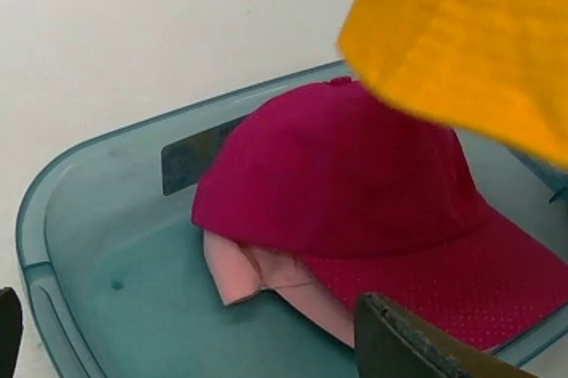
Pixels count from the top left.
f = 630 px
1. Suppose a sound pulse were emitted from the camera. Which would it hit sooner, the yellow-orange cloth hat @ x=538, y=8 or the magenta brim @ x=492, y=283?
The yellow-orange cloth hat.
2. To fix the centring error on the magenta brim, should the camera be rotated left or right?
Right.
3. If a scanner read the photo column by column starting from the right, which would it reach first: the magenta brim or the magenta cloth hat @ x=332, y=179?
The magenta brim.
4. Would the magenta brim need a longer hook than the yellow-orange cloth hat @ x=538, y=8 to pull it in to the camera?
Yes.
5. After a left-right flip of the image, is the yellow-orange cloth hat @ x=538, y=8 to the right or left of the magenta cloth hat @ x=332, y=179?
Left.
